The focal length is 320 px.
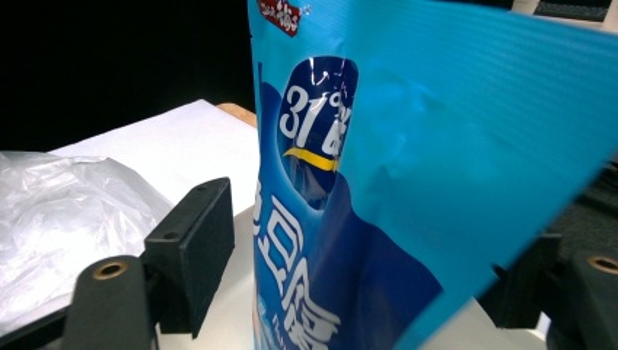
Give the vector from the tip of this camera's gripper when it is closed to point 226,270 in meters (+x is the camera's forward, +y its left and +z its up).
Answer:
(0.174, 0.083, -0.080)

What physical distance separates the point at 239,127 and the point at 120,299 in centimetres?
51.9

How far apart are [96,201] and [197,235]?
34.8 cm

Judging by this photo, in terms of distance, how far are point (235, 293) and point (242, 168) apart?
8.09 inches

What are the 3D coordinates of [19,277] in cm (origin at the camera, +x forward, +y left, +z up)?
(29.4, 27.0, -9.6)

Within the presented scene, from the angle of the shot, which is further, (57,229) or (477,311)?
(57,229)

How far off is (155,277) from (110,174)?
337mm

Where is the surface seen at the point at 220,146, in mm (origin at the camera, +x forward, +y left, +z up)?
(505, 139, 45)

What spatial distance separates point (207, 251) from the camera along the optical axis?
0.08 meters

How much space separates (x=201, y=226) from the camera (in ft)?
0.25

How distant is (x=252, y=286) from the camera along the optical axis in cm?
29.9

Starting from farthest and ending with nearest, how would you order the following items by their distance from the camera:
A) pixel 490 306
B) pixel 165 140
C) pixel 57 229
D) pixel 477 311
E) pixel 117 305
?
pixel 165 140, pixel 57 229, pixel 477 311, pixel 490 306, pixel 117 305

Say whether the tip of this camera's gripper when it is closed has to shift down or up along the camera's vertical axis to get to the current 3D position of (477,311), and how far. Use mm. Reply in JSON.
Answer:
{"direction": "down", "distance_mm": 88}

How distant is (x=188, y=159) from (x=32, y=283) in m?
0.23

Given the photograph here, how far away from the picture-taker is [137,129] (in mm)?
543

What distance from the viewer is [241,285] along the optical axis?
11.84 inches

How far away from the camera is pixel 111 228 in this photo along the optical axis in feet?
1.11

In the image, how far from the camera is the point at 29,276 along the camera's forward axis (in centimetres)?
29.6

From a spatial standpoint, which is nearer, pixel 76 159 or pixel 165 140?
pixel 76 159

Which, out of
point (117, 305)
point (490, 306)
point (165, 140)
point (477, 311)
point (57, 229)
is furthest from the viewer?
point (165, 140)

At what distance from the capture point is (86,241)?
0.33 m

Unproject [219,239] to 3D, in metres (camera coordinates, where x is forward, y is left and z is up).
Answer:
(0.088, 0.025, -0.018)

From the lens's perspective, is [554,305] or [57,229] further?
[57,229]

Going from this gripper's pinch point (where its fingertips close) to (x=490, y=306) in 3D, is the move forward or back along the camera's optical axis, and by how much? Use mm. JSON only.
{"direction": "back", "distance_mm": 38}

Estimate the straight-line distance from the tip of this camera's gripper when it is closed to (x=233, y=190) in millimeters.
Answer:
325

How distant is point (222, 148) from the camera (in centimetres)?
50.2

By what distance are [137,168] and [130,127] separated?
135 millimetres
